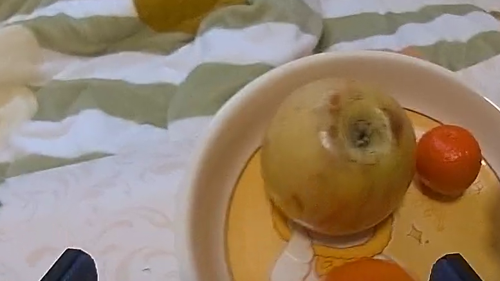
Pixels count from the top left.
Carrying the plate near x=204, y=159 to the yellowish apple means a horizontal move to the right in the frame.
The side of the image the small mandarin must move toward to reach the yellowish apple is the left.
